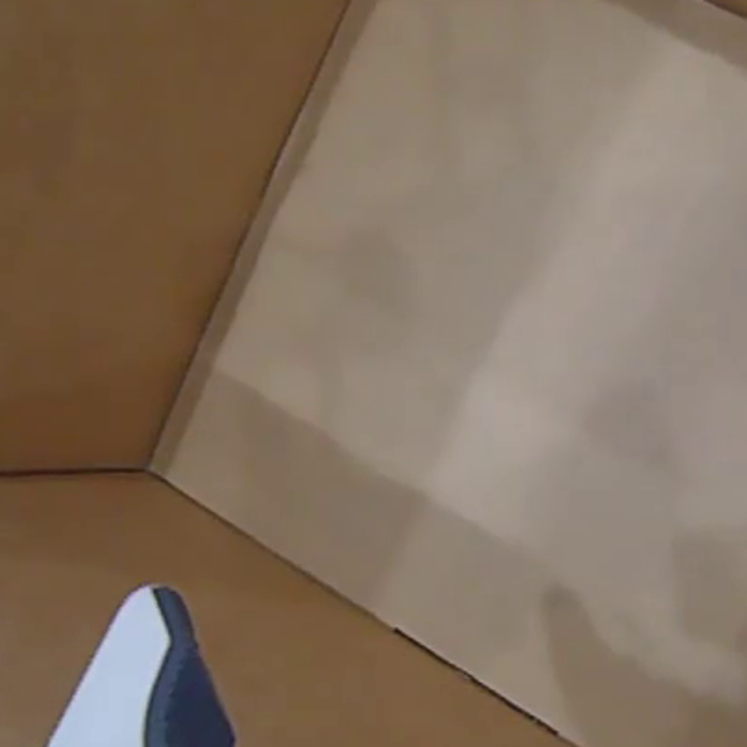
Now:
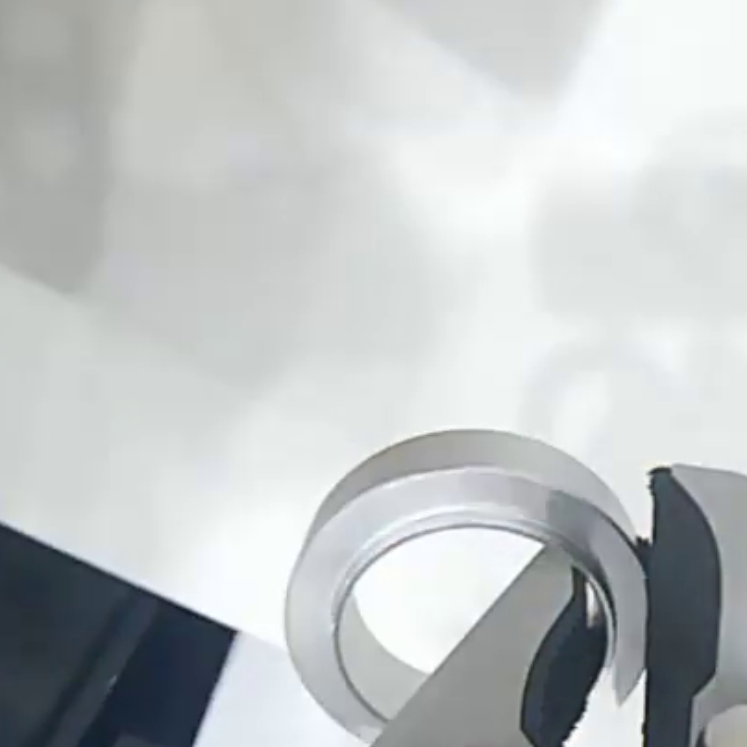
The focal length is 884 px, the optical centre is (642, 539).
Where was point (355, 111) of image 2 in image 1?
out of view
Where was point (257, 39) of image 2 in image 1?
out of view
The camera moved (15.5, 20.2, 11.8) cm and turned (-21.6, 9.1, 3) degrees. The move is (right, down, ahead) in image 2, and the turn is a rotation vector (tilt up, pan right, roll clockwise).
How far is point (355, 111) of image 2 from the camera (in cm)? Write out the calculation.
Match in image 1: out of view, so can't triangulate
Estimated depth: about 23.4 cm
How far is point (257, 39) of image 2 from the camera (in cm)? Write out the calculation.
Match in image 1: out of view, so can't triangulate
Estimated depth: about 22.7 cm
